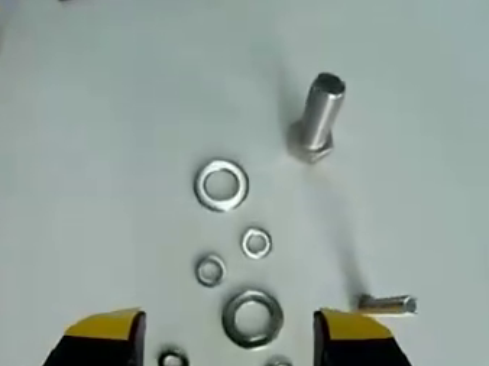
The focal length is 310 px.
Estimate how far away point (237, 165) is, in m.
0.210
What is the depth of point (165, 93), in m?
0.242
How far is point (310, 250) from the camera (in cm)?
18.3
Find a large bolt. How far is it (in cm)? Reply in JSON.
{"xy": [310, 138], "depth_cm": 19.0}
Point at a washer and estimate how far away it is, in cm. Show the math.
Pixel: (220, 165)
Endpoints: (202, 167), (239, 204)
Size in the image = √((239 - 202)² + (204 - 167)²) = 52 px
Physical size ≈ 3.6 cm
Depth = focal length × physical size / size in the image = 310 × 3.6 / 52 = 21.5 cm
